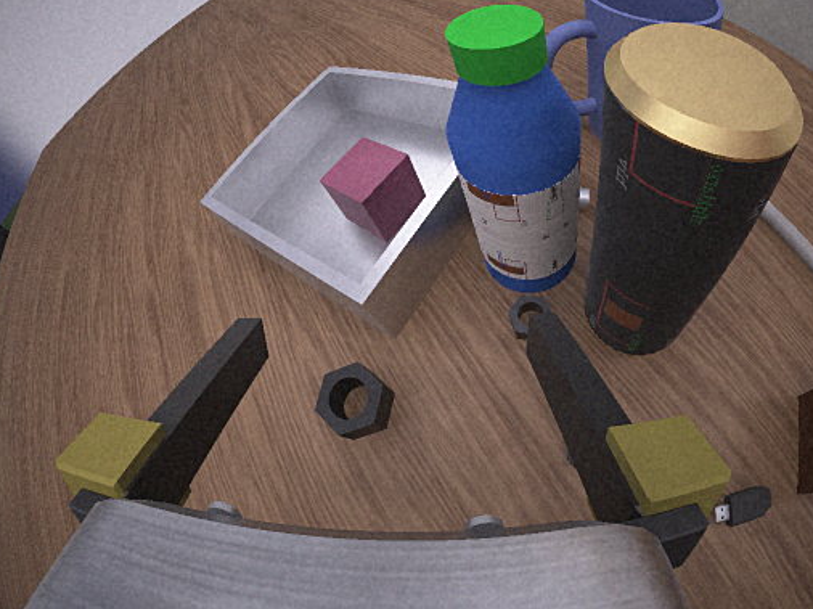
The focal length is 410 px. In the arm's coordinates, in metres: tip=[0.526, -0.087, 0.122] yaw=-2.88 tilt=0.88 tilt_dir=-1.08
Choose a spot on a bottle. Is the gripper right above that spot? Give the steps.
Bottle: pixel (514, 147)
Going straight down, the gripper lands at: (444, 387)
Gap right in the image ≈ 0.049 m
Gap up in the image ≈ 0.047 m
Image right, in the arm's axes = (cos(yaw), sin(yaw)) = (cos(-2.88), sin(-2.88)) = (-0.966, -0.259)
Image up, in the arm's axes = (-sin(yaw), cos(yaw)) = (0.259, -0.966)
Move = gap right · image right + gap up · image up = 0.049 · (-0.966, -0.259) + 0.047 · (0.259, -0.966) = (-0.035, -0.058) m
New position = tip + move = (0.526, -0.087) + (-0.035, -0.058) = (0.491, -0.145) m
Length of the move = √((-0.035)² + (-0.058)²) = 0.068 m
Lined up (within 0.02 m)? 0.068 ≥ 0.02, so no
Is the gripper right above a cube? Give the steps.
Cube: pixel (375, 187)
Going straight down, the gripper lands at: (444, 387)
Gap right in the image ≈ -0.023 m
Gap up in the image ≈ 0.097 m
Image right, in the arm's axes = (cos(yaw), sin(yaw)) = (cos(-2.88), sin(-2.88)) = (-0.966, -0.259)
Image up, in the arm's axes = (-sin(yaw), cos(yaw)) = (0.259, -0.966)
Move = gap right · image right + gap up · image up = -0.023 · (-0.966, -0.259) + 0.097 · (0.259, -0.966) = (0.047, -0.088) m
New position = tip + move = (0.526, -0.087) + (0.047, -0.088) = (0.573, -0.175) m
Length of the move = √(0.047² + (-0.088)²) = 0.100 m
Lined up (within 0.02 m)? 0.100 ≥ 0.02, so no
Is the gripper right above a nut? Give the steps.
Nut: pixel (338, 397)
Going straight down, the gripper lands at: (444, 387)
Gap right in the image ≈ -0.052 m
Gap up in the image ≈ -0.004 m
Image right, in the arm's axes = (cos(yaw), sin(yaw)) = (cos(-2.88), sin(-2.88)) = (-0.966, -0.259)
Image up, in the arm's axes = (-sin(yaw), cos(yaw)) = (0.259, -0.966)
Move = gap right · image right + gap up · image up = -0.052 · (-0.966, -0.259) + (-0.004) · (0.259, -0.966) = (0.049, 0.017) m
New position = tip + move = (0.526, -0.087) + (0.049, 0.017) = (0.575, -0.070) m
Length of the move = √(0.049² + 0.017²) = 0.052 m
Lined up (within 0.02 m)? 0.052 ≥ 0.02, so no
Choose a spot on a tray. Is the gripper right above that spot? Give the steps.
Tray: pixel (315, 222)
Going straight down, the gripper lands at: (444, 387)
Gap right in the image ≈ -0.082 m
Gap up in the image ≈ 0.116 m
Image right, in the arm's axes = (cos(yaw), sin(yaw)) = (cos(-2.88), sin(-2.88)) = (-0.966, -0.259)
Image up, in the arm's axes = (-sin(yaw), cos(yaw)) = (0.259, -0.966)
Move = gap right · image right + gap up · image up = -0.082 · (-0.966, -0.259) + 0.116 · (0.259, -0.966) = (0.109, -0.091) m
New position = tip + move = (0.526, -0.087) + (0.109, -0.091) = (0.635, -0.178) m
Length of the move = √(0.109² + (-0.091)²) = 0.142 m
Lined up (within 0.02 m)? 0.142 ≥ 0.02, so no
